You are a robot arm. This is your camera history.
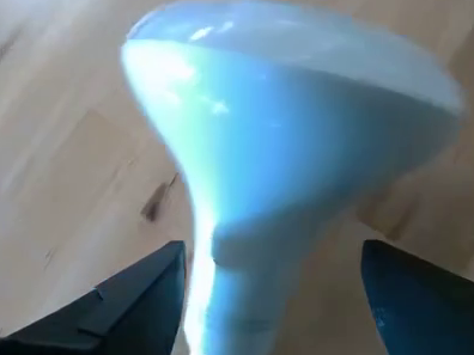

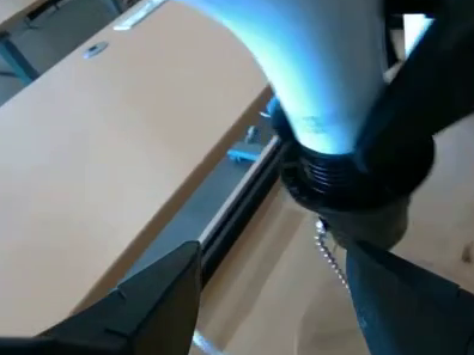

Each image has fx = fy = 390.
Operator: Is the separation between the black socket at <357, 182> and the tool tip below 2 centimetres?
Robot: no
